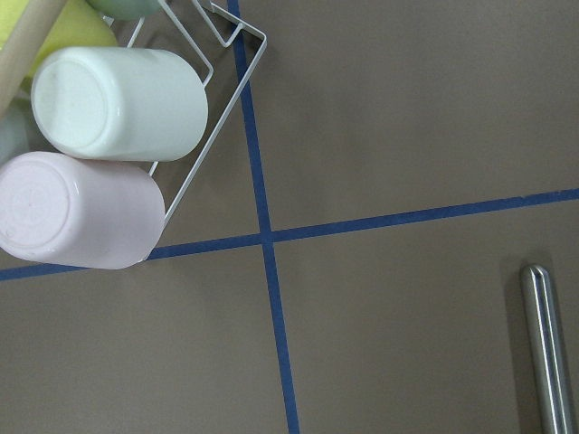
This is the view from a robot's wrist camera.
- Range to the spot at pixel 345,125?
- 0.372 metres.
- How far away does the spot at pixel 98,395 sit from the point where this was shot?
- 0.374 metres.
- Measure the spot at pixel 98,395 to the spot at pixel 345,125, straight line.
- 0.326 metres.
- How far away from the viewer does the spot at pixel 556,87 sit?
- 0.373 metres.
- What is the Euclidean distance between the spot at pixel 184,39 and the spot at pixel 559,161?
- 0.350 metres.
